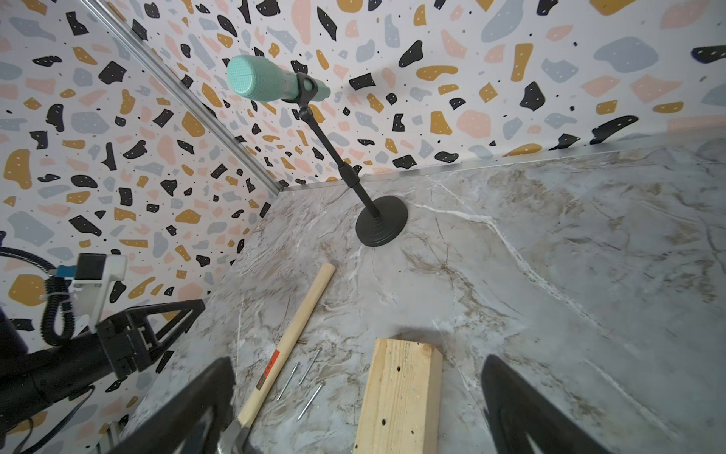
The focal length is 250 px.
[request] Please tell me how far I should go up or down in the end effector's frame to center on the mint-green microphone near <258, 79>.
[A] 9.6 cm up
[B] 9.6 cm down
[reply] [A]
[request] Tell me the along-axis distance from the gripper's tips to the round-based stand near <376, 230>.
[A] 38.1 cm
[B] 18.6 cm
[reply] [A]
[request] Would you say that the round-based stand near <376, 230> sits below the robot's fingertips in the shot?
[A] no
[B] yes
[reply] [A]
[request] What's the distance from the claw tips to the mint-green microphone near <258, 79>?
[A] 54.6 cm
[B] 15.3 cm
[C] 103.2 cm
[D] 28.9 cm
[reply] [D]
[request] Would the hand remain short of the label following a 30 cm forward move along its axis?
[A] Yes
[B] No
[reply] [B]
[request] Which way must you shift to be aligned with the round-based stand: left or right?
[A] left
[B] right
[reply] [B]
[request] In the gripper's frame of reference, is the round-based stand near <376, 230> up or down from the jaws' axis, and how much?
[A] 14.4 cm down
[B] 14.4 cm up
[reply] [A]
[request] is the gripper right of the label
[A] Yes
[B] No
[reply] [A]
